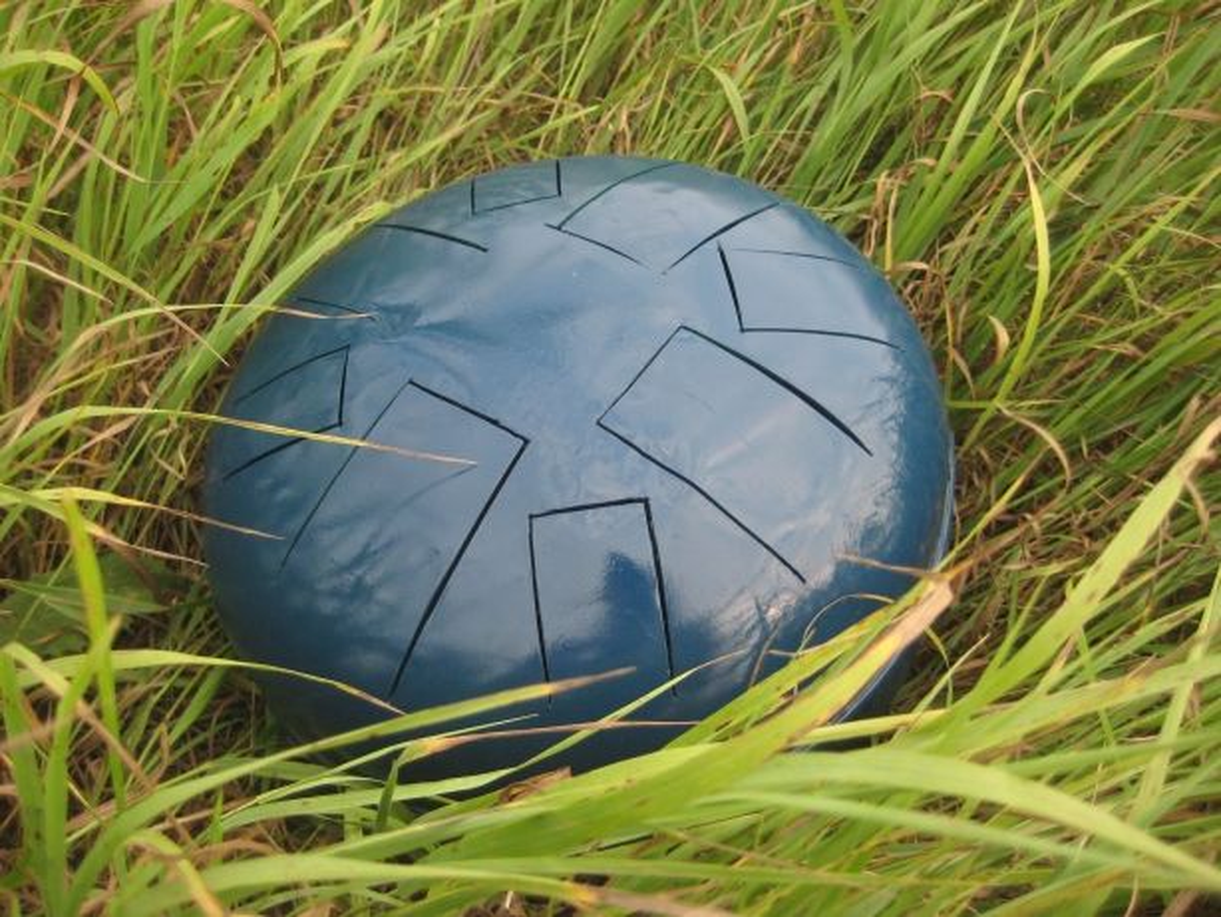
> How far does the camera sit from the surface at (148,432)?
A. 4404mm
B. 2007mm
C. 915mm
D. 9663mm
C. 915mm
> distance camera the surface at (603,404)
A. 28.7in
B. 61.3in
A. 28.7in
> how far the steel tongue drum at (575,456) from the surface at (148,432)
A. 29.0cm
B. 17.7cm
A. 29.0cm
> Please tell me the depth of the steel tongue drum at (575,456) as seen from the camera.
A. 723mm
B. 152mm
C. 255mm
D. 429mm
A. 723mm
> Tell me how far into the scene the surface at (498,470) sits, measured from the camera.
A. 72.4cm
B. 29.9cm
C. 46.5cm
A. 72.4cm
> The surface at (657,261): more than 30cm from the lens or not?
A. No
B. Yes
B. Yes
